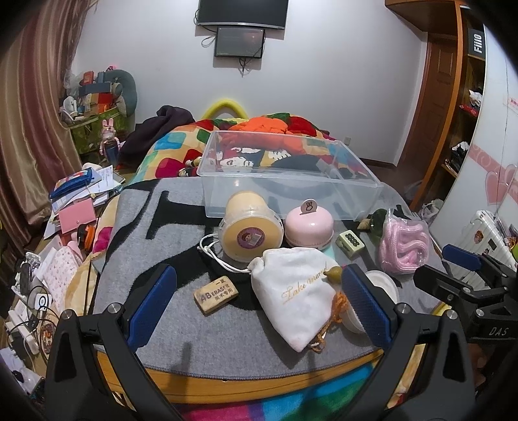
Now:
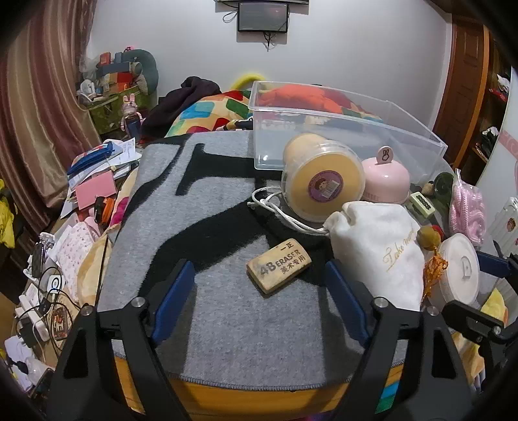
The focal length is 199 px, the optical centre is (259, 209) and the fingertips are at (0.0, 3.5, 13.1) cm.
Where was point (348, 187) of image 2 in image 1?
[269, 238]
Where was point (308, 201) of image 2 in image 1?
[238, 248]
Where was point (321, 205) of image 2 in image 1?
[249, 250]
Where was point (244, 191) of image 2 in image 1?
[196, 237]
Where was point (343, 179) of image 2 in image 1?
[264, 233]
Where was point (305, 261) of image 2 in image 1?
[233, 292]
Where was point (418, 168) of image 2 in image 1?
[358, 205]
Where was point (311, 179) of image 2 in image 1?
[238, 233]
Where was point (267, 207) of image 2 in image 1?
[208, 253]
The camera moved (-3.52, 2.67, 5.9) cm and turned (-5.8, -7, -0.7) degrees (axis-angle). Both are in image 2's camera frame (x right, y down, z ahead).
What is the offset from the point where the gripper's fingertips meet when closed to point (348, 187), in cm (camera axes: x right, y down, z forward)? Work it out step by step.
Same point in image 1: (269, 238)
Lens distortion: too large to triangulate
Depth by eye ≈ 14.6 cm
Right of the camera ≈ 7.0 cm
Down from the camera ≈ -1.7 cm
Offset = (right, down, depth) - fingertips = (7.0, -1.7, 14.6) - (0.0, 3.5, 13.1) = (7.0, -5.2, 1.5) cm
Between the fingers? no
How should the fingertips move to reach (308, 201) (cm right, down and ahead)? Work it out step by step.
Same point in image 1: (238, 248)
Lens distortion: small
Without the rotation = (238, 248) rotated by (5.8, 7, 0.7) degrees = (262, 227)
Parallax in x = 262 - 308 = -46 px
Pixels from centre = 262 - 259 = 3 px
Depth = (focal length · move right - pixels from centre · move ahead) / parallax = (199 · (-3.52) - 3 · 5.9) / (-46) = (-700.48 - 17.7) / (-46) = -718.18 / (-46) = 15.6 cm
Right of the camera = (x - centre x) · depth / focal length = (308 - 259) · 15.6 / 199 = 3.8 cm
Down from the camera = (y - centre y) · depth / focal length = (201 - 209) · 15.6 / 199 = -0.6 cm
Offset = (right, down, depth) - fingertips = (3.8, -0.6, 15.6) - (0.0, 3.5, 13.1) = (3.8, -4.1, 2.5) cm
Between the fingers? no
